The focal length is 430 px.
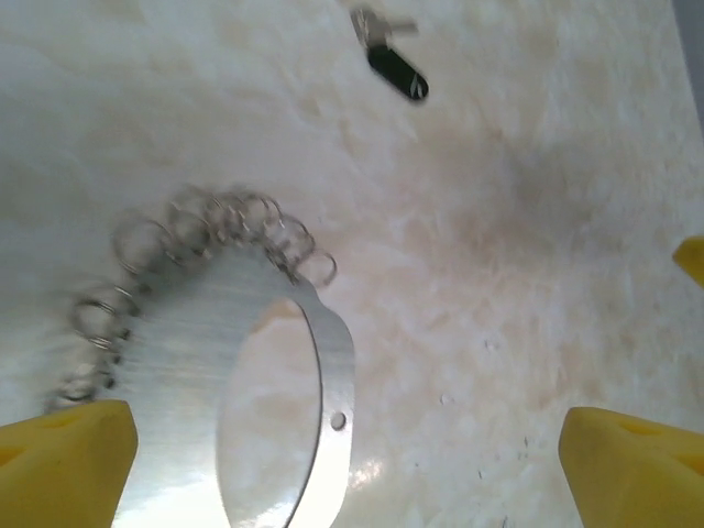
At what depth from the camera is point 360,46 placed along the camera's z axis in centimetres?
25.9

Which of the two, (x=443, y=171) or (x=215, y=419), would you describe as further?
(x=443, y=171)

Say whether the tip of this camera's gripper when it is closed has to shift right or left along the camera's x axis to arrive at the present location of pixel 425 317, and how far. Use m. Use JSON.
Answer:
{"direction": "right", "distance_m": 0.047}

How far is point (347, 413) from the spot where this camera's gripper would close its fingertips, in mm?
136

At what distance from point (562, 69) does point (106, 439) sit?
1.399 feet

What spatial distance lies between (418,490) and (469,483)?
0.04 m

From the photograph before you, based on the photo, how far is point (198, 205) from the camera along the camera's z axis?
0.650 feet

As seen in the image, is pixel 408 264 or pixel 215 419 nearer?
pixel 215 419

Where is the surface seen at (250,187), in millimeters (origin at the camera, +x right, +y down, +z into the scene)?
(-46, -39, 212)

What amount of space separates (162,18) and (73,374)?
16.3cm

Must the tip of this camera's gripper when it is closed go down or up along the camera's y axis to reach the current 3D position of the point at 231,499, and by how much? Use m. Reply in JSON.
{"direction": "down", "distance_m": 0.068}

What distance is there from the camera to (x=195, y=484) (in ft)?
0.60

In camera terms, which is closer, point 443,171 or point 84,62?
point 84,62

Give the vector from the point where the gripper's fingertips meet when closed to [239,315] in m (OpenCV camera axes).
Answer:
(-0.050, -0.012, 0.107)

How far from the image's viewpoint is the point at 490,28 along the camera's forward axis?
32.8cm

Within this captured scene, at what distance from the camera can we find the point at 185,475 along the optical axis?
181 millimetres

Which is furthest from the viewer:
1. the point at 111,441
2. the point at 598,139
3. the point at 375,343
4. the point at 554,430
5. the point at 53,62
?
the point at 598,139

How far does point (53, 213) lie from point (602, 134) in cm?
43.0

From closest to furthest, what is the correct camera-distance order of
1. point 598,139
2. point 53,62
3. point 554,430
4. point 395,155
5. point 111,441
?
1. point 111,441
2. point 53,62
3. point 395,155
4. point 554,430
5. point 598,139

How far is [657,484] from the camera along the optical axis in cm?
6.7

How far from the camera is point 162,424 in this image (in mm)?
178

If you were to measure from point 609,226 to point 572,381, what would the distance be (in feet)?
0.49

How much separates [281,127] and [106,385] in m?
0.14

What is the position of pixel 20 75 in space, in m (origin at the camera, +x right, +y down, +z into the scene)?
(-0.128, -0.076, 0.169)

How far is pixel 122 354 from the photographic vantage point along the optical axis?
6.85 inches

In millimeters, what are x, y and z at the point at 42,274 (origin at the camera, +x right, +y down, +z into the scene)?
(-116, 3, 164)

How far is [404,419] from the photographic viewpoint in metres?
0.24
